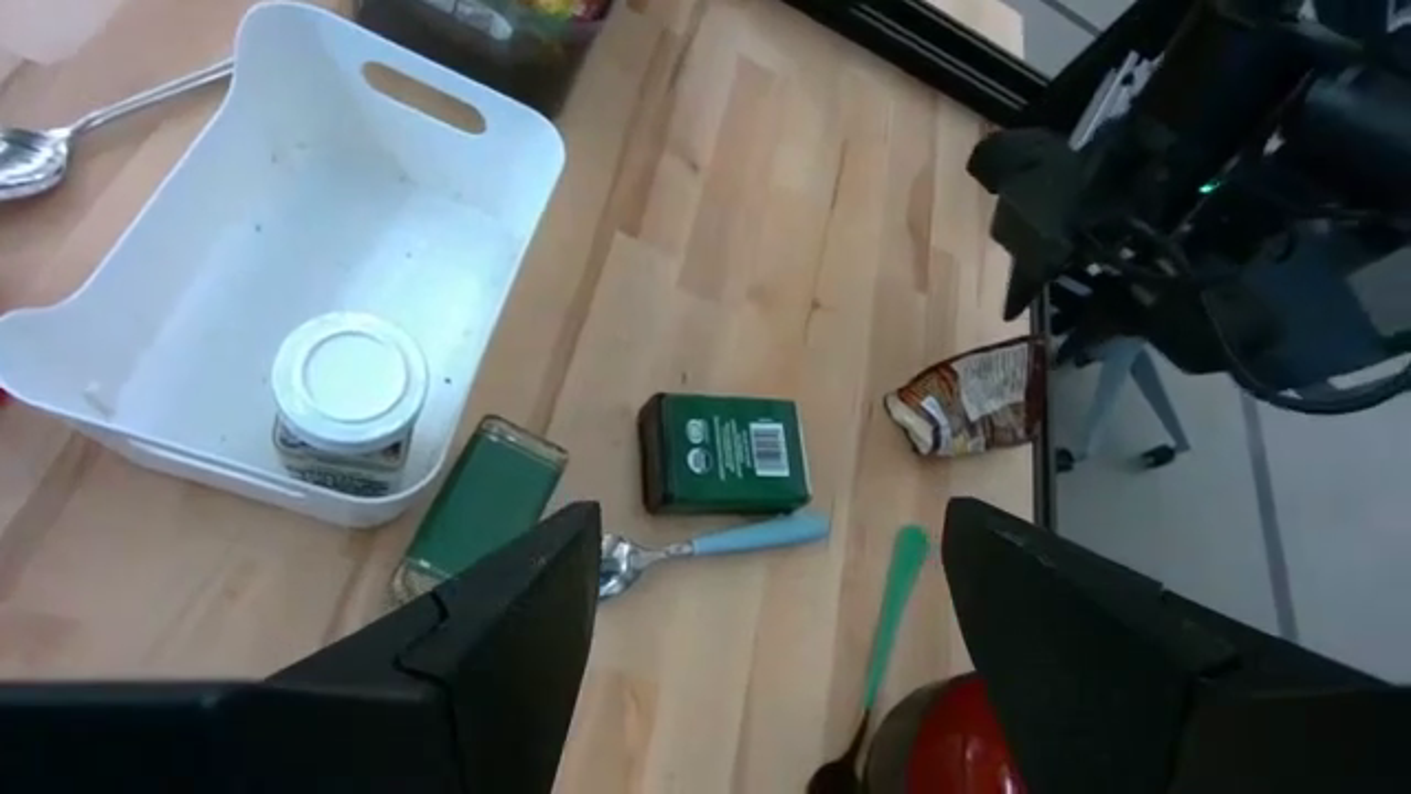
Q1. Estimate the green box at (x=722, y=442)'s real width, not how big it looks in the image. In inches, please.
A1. 2.3

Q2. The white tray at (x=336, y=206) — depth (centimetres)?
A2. 35.3

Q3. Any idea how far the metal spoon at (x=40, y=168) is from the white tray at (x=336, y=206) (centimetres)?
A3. 11.1

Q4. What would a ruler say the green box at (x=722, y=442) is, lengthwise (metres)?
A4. 0.085

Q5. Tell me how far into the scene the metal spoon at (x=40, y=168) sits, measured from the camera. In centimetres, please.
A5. 29.9

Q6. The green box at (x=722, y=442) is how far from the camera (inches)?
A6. 14.3

